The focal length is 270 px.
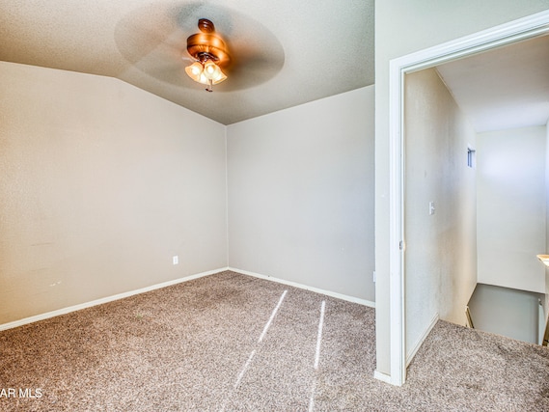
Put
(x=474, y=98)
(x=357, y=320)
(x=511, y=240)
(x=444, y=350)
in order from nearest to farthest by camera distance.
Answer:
1. (x=444, y=350)
2. (x=357, y=320)
3. (x=474, y=98)
4. (x=511, y=240)

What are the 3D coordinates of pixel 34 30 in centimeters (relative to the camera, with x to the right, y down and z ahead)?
(-194, -142, 224)

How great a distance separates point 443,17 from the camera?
1.45 m

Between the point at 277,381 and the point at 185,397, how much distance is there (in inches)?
22.4

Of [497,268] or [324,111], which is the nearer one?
[324,111]

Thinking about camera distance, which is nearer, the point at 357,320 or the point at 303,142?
the point at 357,320

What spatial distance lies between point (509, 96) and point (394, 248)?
2854 millimetres

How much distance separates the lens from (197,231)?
13.5ft

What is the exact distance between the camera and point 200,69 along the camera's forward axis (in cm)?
225

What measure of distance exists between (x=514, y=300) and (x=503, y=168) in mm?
2325

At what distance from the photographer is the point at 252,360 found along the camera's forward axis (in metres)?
1.99

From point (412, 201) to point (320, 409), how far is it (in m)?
1.49

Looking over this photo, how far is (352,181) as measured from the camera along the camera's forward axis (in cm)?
308

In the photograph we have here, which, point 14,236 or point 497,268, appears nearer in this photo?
point 14,236

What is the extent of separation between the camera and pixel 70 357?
2112 mm

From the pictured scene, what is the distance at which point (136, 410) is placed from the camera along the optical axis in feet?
5.14

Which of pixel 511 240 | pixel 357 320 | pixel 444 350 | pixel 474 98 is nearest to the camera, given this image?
pixel 444 350

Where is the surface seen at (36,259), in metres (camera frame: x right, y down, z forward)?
(-2.41, 0.54, 2.80)

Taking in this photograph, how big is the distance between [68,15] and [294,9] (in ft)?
5.74

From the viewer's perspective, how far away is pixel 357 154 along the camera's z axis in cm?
304

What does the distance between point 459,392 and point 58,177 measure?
3943mm

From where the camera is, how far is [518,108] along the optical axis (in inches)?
133

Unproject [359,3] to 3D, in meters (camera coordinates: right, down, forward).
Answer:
(0.59, -1.39, 1.82)
